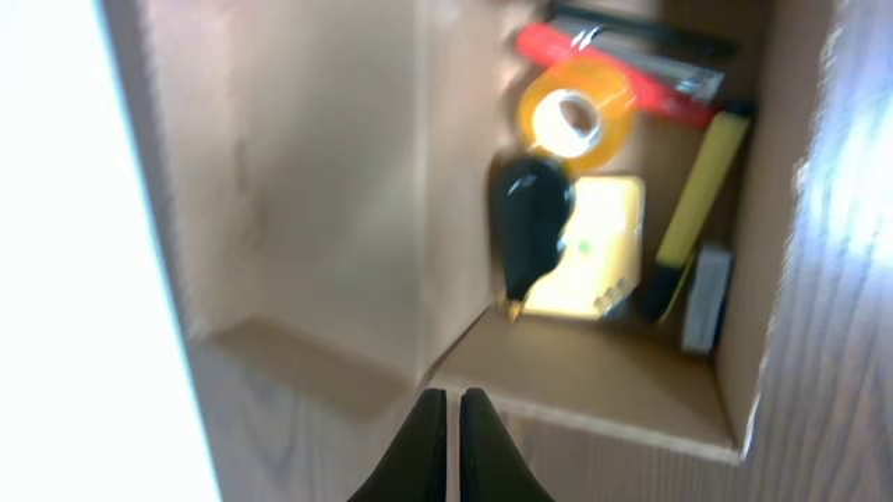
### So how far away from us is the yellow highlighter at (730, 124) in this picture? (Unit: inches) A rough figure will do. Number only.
8

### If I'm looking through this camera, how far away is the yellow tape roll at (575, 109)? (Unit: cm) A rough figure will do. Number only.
24

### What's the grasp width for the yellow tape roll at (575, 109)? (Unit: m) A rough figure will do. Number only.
0.05

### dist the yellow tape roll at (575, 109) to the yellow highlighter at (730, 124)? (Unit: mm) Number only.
72

